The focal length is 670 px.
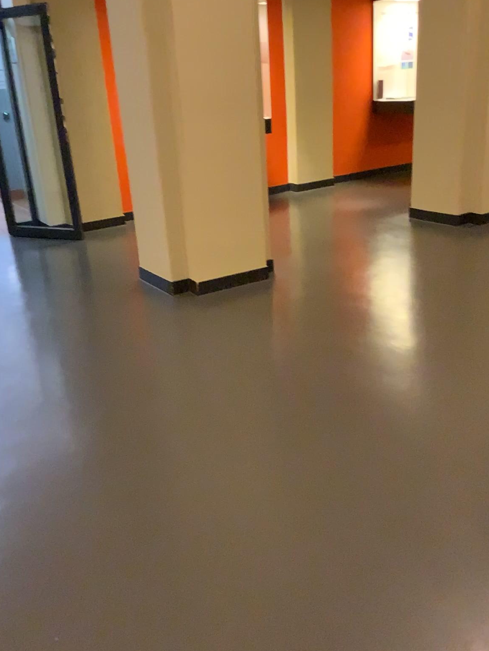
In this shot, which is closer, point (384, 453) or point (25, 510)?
point (25, 510)

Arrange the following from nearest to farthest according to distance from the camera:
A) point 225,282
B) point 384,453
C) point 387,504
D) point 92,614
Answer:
1. point 92,614
2. point 387,504
3. point 384,453
4. point 225,282

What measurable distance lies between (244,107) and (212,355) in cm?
177

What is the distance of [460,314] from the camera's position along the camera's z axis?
3.85 metres

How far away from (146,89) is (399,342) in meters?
2.18

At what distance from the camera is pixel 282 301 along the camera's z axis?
4.25 meters

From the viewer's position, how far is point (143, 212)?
15.0 ft

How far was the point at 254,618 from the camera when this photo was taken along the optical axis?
181 centimetres

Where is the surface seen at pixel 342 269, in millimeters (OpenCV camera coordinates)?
(701, -398, 4809)

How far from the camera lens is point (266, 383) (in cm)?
316

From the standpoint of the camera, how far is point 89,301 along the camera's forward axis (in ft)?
14.7

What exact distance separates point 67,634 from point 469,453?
153 cm

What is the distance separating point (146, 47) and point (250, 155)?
932 millimetres

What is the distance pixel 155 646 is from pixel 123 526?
539 mm

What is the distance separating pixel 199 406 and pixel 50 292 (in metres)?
2.17

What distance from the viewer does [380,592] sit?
73.7 inches

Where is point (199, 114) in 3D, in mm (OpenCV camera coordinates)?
(-276, -1310, 4184)

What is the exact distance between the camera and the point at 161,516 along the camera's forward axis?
7.43ft

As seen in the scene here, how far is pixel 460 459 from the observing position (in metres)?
2.47

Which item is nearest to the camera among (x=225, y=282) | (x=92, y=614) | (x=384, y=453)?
(x=92, y=614)

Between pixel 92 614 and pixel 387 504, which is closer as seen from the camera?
pixel 92 614

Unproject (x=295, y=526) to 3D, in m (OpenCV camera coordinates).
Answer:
(0.16, 0.65, 2.17)

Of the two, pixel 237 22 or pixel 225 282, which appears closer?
pixel 237 22
